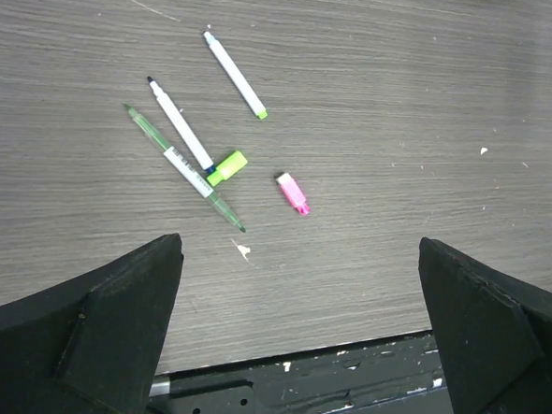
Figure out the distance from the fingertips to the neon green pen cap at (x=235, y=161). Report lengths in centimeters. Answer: 19.6 cm
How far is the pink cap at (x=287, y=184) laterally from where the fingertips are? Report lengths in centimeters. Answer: 1.3 cm to the left
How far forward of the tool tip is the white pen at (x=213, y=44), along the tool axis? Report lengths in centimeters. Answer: 21.7 cm
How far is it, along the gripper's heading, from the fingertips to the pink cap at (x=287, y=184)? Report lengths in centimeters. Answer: 14.8 cm
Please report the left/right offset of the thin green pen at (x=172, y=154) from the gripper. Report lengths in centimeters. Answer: 10.2 cm to the left
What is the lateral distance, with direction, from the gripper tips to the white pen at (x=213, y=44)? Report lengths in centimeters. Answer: 7.1 cm to the left
